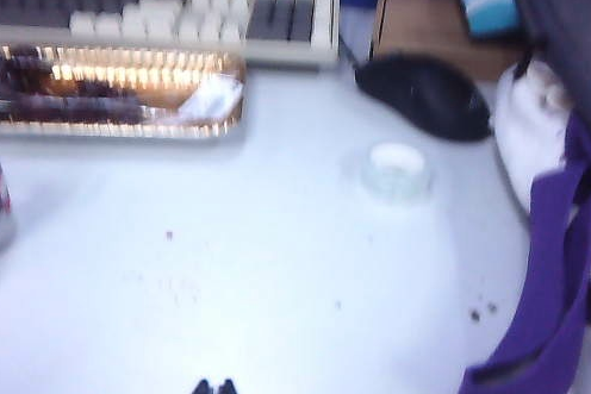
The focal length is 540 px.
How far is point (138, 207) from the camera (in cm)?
34.2
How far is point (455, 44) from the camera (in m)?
0.495
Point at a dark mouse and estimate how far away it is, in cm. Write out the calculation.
Location: (421, 86)
Opposite edges: (376, 58), (488, 132)
Apparent size = sqrt((488 - 376)^2 + (132 - 58)^2) = 134 px
Physical size: about 11.1 cm
Depth = focal length * physical size / apparent size = 540 * 11.1 / 134 = 44.7 cm
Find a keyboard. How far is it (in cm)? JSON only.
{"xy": [271, 14], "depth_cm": 51.9}
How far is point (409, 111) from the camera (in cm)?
43.1
